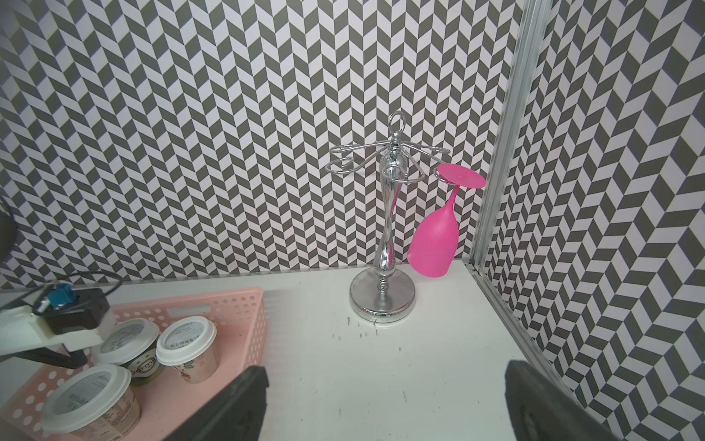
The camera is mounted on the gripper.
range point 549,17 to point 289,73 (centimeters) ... 47
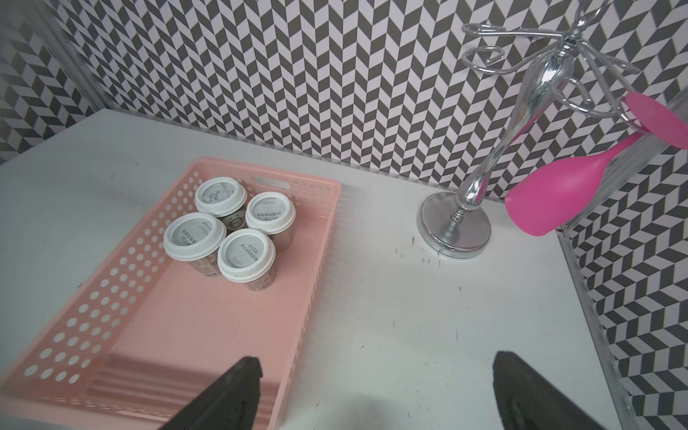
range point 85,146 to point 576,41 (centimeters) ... 84
